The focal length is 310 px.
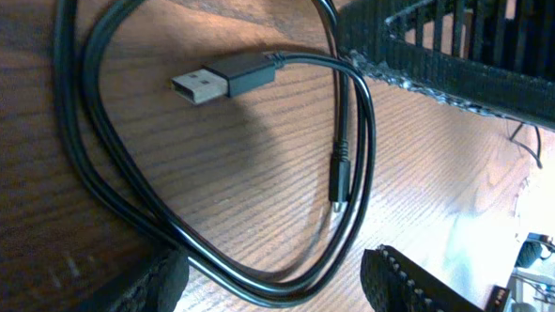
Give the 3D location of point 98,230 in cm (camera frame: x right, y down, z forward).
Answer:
(-4.9, 2.0, 8.3)

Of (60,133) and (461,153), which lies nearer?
(60,133)

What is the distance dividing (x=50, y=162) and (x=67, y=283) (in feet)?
0.105

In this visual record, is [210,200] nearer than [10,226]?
No

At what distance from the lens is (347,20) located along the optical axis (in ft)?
0.315

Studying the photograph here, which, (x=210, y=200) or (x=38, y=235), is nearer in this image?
(x=38, y=235)

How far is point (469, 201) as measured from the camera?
0.349 m

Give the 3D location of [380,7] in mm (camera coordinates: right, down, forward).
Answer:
(31, -44, 91)

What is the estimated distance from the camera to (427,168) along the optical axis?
253mm

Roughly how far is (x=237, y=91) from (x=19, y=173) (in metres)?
0.062

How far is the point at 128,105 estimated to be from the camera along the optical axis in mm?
87

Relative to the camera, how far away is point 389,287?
8.3cm

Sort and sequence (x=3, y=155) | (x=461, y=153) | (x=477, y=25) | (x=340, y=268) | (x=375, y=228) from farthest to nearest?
(x=461, y=153), (x=375, y=228), (x=340, y=268), (x=477, y=25), (x=3, y=155)

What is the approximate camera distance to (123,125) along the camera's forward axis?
3.39 inches

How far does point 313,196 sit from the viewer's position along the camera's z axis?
0.486 feet

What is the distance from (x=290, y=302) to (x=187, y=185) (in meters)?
0.070

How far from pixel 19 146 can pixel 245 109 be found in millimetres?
69

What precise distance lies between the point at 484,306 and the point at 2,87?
56.5cm

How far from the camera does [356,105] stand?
170mm

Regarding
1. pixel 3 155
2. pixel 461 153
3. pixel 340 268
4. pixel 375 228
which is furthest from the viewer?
pixel 461 153

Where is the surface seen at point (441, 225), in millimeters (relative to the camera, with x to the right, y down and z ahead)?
(154, 65, 285)

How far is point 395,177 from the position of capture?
0.692ft

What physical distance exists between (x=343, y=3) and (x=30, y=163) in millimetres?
150
